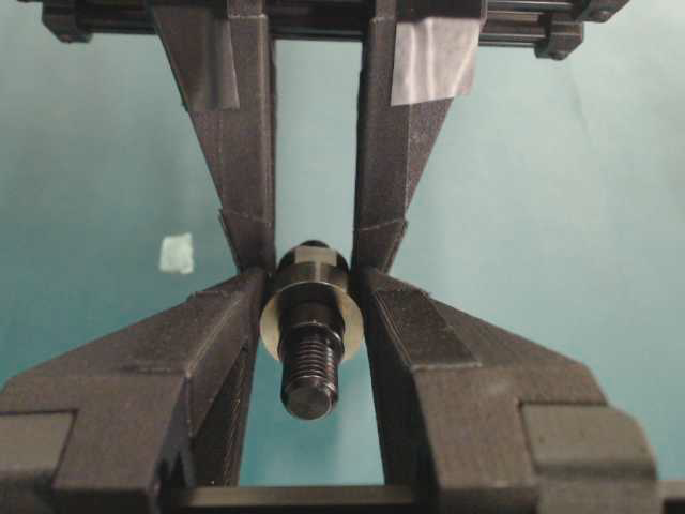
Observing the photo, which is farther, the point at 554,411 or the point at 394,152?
the point at 394,152

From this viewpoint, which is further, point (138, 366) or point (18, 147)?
point (18, 147)

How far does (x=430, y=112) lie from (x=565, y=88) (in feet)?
0.729

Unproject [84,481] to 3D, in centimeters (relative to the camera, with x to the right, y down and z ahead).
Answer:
(-2.4, 2.2, 6.5)

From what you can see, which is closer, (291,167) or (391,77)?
(391,77)

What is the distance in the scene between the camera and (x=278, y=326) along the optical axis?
0.156m

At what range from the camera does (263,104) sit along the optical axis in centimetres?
12.7

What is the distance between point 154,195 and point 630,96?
23.2 cm

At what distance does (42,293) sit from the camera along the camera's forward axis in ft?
0.744

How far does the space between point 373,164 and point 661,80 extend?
27.3cm

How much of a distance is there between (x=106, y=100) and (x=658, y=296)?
0.773 feet

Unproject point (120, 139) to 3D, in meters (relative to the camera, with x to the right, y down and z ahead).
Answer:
(-0.080, -0.043, 0.261)

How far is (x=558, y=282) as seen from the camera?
27.0 cm

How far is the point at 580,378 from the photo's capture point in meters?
0.080

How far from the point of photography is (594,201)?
29.3cm

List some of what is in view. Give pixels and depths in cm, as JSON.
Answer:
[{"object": "washer", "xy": [280, 324], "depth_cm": 15.5}, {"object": "shaft", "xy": [311, 369], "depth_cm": 13.7}]

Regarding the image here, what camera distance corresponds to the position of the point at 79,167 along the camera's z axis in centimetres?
25.2

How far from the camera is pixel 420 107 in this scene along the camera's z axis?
128 millimetres
